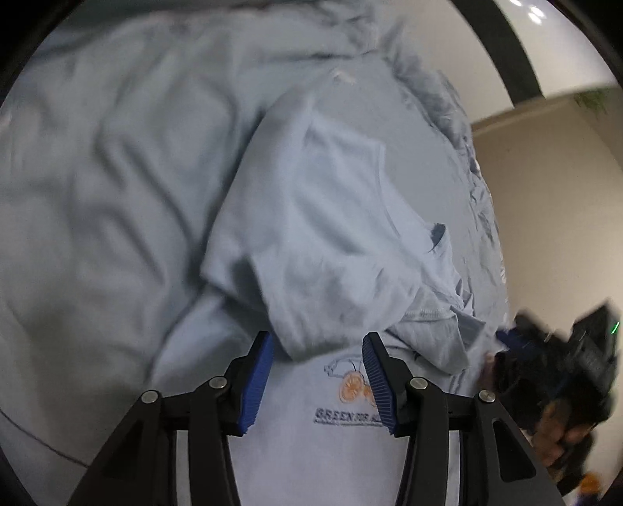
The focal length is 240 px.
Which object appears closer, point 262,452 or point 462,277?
point 262,452

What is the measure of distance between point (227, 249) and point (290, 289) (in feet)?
0.135

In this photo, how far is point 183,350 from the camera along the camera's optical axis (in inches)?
3.95

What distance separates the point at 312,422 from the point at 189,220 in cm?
14.9

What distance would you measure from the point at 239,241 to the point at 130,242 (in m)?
0.058

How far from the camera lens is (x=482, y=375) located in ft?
1.345

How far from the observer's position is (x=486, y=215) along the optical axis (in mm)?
649

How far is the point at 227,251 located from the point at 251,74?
15.3 cm

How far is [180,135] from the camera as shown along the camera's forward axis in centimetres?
11.1

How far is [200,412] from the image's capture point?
57mm

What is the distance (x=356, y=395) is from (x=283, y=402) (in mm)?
68

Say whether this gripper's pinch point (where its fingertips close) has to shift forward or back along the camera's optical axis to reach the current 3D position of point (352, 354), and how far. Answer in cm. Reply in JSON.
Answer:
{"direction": "forward", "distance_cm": 4.4}

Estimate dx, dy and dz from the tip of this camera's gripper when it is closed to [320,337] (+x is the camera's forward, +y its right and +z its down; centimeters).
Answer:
(0.5, 0.4, 0.6)

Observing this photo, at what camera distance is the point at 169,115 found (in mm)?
106

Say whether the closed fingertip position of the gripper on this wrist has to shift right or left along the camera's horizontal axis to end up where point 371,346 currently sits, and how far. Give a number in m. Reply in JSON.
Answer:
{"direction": "right", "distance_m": 0.026}

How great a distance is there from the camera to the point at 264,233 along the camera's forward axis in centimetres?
12.4

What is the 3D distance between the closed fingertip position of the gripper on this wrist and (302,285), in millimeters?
27

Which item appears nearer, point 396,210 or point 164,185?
point 164,185

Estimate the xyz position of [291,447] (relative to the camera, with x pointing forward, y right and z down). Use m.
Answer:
(0.125, -0.015, 0.117)

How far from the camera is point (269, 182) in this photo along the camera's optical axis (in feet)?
0.412

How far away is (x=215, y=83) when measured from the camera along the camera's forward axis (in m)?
0.124

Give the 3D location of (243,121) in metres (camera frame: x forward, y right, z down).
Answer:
(0.141, -0.050, -0.103)

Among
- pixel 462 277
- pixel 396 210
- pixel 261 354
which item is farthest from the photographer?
pixel 462 277

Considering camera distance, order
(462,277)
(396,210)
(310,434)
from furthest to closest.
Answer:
1. (462,277)
2. (396,210)
3. (310,434)

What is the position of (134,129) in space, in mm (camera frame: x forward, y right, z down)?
(93, -105, -81)

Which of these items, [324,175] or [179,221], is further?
[324,175]

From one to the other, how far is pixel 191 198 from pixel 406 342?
22.1 centimetres
